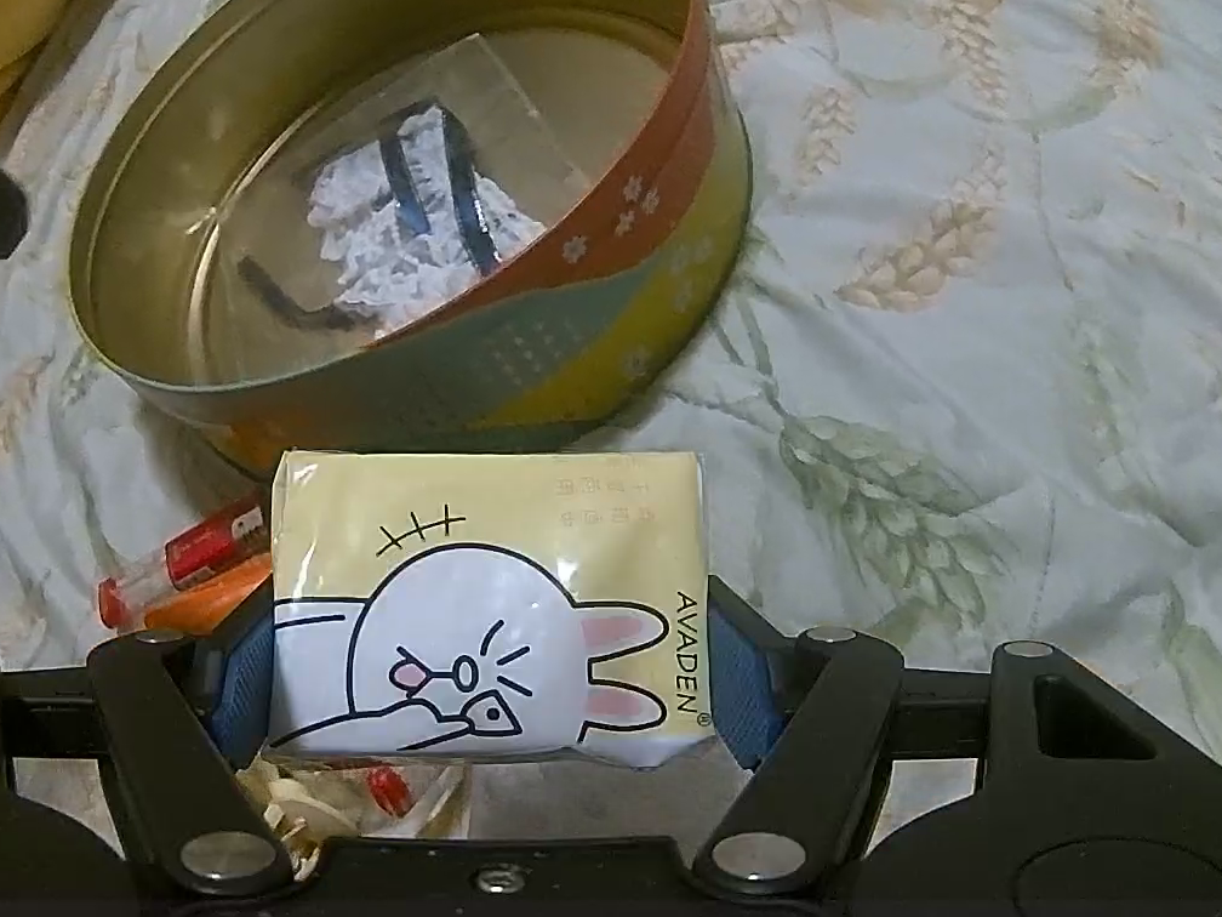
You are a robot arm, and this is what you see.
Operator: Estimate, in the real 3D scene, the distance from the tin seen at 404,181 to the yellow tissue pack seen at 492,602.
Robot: approximately 227 mm
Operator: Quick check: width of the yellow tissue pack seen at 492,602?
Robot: approximately 43 mm
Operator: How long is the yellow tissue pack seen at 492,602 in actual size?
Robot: approximately 61 mm
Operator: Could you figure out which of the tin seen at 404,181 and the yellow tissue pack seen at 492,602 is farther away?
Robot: the tin
